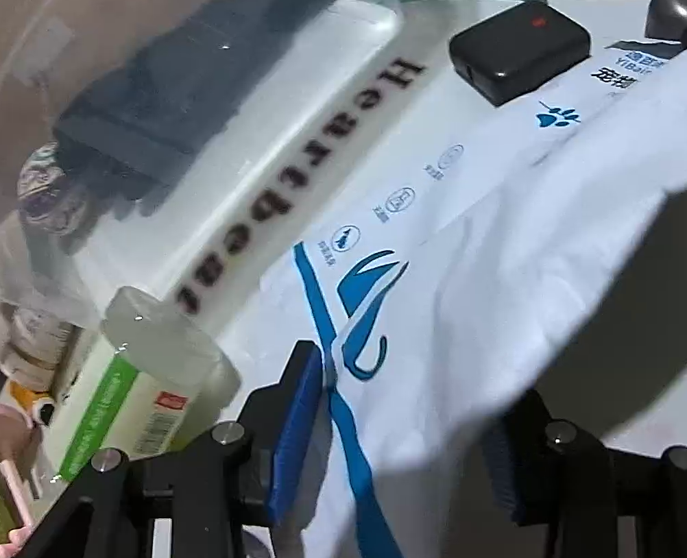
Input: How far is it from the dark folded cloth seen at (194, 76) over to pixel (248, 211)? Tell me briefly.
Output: approx 5.1 inches
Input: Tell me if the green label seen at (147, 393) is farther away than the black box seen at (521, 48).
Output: no
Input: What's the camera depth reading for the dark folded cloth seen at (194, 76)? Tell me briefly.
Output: 11.2 inches.
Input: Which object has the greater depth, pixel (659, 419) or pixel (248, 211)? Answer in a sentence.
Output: I'd go with pixel (248, 211).
